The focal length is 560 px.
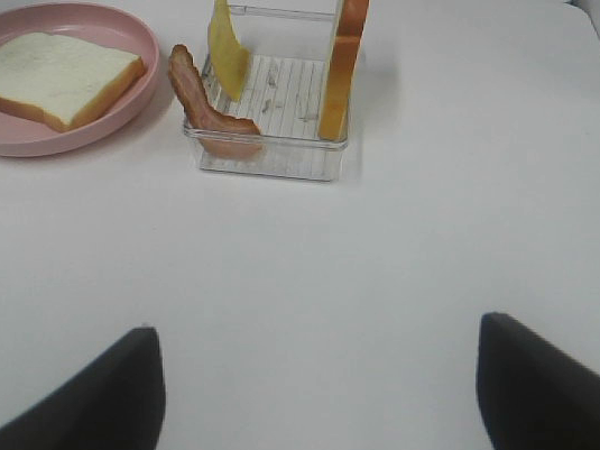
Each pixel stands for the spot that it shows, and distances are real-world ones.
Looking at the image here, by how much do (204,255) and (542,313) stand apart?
0.25 metres

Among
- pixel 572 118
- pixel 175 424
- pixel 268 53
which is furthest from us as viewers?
pixel 268 53

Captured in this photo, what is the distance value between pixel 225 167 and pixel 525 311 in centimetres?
25.7

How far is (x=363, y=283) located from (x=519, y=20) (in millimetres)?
407

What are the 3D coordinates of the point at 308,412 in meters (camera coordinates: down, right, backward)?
(0.115, 0.006, -0.347)

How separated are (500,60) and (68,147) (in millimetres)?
430

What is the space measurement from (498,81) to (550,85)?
0.05 m

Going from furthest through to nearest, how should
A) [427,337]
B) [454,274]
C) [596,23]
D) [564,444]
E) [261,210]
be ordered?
1. [596,23]
2. [261,210]
3. [454,274]
4. [427,337]
5. [564,444]

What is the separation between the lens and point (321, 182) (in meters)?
0.47

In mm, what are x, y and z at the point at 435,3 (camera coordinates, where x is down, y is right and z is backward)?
(-257, 158, -647)

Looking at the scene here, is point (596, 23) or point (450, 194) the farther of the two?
point (596, 23)

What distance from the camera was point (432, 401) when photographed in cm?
35.4

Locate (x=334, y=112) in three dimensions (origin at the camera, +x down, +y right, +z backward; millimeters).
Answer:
(-94, 29, -466)

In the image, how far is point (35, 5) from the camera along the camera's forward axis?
1.847ft

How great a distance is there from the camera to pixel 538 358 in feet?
0.32

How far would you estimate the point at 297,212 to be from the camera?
0.45 meters

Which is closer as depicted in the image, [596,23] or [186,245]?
[186,245]

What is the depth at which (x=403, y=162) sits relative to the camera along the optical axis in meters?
0.49

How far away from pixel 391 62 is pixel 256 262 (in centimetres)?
28.3

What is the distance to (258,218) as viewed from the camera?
442 millimetres

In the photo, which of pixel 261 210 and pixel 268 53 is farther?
pixel 268 53

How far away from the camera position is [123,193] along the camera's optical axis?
0.46 meters

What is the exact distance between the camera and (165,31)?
1.958 ft
